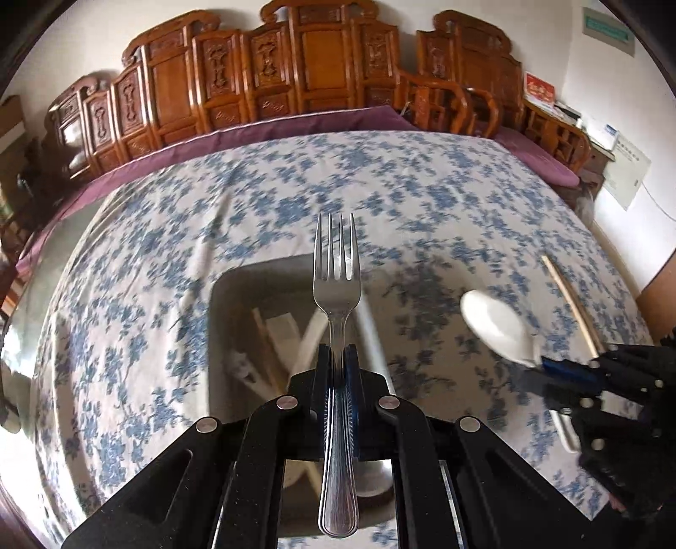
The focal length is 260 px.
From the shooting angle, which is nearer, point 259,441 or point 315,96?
point 259,441

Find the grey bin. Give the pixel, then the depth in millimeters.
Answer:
(224,321), 204 millimeters

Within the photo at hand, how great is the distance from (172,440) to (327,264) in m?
0.21

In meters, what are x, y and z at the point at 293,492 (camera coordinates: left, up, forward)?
(0.033, -0.153, 0.148)

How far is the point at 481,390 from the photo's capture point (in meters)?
0.20

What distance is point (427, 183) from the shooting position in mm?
388

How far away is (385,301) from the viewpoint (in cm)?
25.5

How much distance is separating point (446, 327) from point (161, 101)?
1386mm

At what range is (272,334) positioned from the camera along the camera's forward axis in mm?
214

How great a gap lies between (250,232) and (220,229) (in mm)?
48

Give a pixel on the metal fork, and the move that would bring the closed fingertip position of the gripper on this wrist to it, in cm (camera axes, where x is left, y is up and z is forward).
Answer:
(337, 296), offset (0.0, 3.0, 1.5)

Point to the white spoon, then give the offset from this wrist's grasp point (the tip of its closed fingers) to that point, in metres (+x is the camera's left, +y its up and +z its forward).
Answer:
[497, 323], offset (-0.095, 0.013, 0.002)

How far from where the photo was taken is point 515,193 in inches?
15.48

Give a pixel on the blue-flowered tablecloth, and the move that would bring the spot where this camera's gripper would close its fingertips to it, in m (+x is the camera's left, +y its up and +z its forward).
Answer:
(169,237), offset (0.249, 0.110, 0.193)

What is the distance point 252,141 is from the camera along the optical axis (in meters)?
0.77

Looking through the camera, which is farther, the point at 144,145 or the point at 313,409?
the point at 144,145

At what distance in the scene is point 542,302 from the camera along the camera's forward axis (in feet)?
0.82

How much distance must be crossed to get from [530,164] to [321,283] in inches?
40.28

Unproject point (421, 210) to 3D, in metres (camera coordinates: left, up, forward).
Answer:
(-0.117, 0.108, 0.342)

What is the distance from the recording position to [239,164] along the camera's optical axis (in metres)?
0.44

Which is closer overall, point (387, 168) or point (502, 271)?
point (502, 271)
